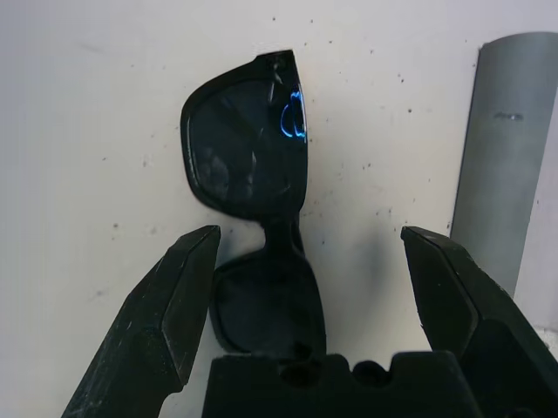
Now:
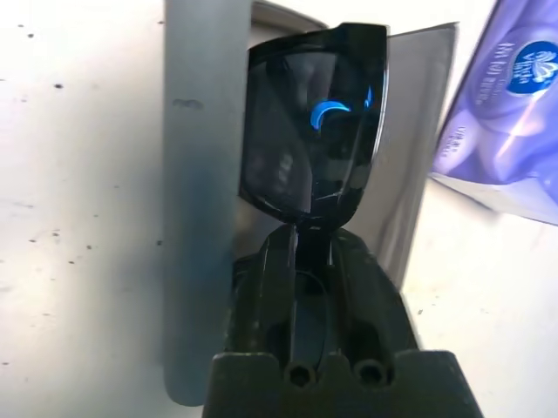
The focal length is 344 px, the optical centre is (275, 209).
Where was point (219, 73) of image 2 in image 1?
[536, 97]
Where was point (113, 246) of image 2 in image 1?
[422, 221]
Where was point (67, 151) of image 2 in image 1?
[410, 152]
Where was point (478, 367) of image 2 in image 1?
out of view
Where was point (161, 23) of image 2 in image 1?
[474, 66]
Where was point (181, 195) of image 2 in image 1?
[489, 183]
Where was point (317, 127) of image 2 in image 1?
moved
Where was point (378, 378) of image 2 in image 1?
on the gripper
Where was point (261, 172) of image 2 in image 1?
moved
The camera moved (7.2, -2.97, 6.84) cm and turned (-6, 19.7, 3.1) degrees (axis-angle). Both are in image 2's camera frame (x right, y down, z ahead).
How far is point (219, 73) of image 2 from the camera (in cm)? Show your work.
Same point in image 1: (536, 97)
Lens distortion: small
Corrected for the turn = (536, 97) rotated by (6, -19.7, -3.1) degrees = (383, 69)
Disparity in x = 383 - 219 = 164 px
Pixels from centre = 383 - 275 = 108 px
Depth = (focal length * move right - pixels from centre * move ahead) / disparity = (344 * 7.2 - 108 * 6.84) / 164 = (2476.8 - 738.72) / 164 = 1738.08 / 164 = 10.6 cm
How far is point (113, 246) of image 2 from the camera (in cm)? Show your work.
Same point in image 1: (422, 221)
Lens distortion: small
Corrected for the turn = (422, 221) rotated by (6, -19.7, -3.1) degrees = (295, 181)
Disparity in x = 295 - 113 = 182 px
Pixels from centre = 295 - 275 = 20 px
Depth = (focal length * move right - pixels from centre * move ahead) / disparity = (344 * 7.2 - 20 * 6.84) / 182 = (2476.8 - 136.8) / 182 = 2340 / 182 = 12.9 cm
